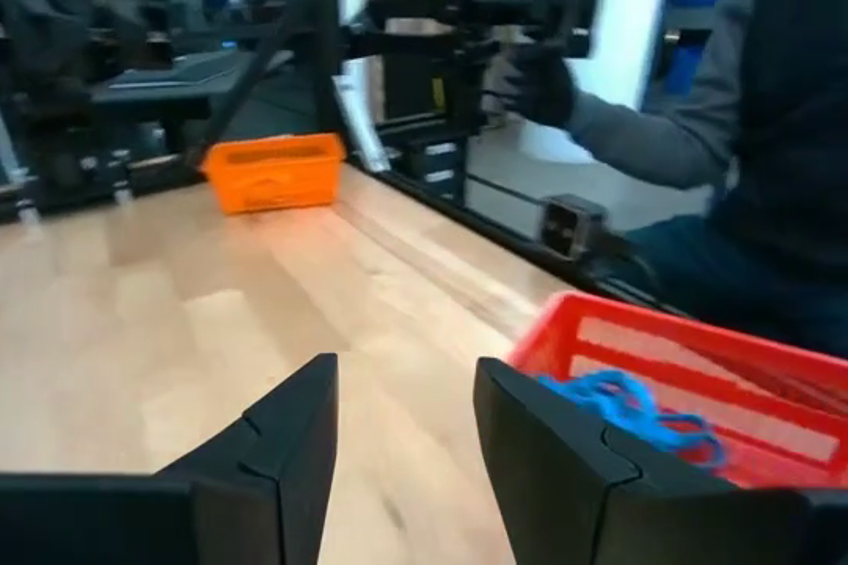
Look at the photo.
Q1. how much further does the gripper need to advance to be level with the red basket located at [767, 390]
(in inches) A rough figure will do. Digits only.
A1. 5

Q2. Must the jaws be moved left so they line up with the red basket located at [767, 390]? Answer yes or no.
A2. No.

